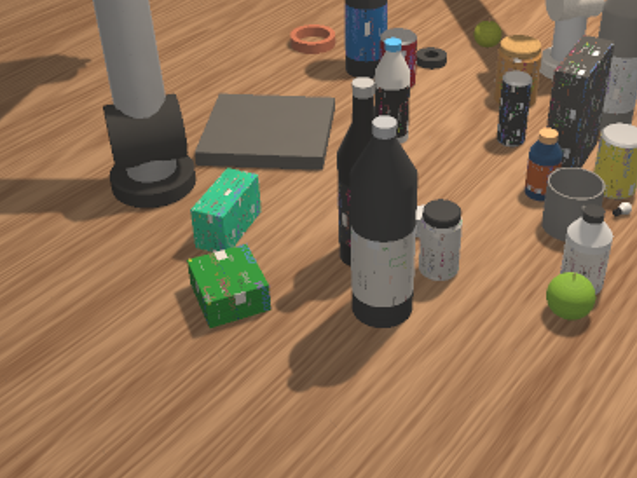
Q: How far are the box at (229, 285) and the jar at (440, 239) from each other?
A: 31 centimetres
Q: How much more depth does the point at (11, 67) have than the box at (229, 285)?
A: 65 centimetres
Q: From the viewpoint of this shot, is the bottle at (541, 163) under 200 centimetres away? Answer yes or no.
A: Yes
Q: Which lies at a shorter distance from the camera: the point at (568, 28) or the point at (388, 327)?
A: The point at (388, 327)
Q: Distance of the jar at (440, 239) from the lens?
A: 125 centimetres
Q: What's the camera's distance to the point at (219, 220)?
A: 133 centimetres
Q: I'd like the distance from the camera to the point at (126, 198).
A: 147 centimetres
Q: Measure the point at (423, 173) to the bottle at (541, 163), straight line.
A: 22 centimetres
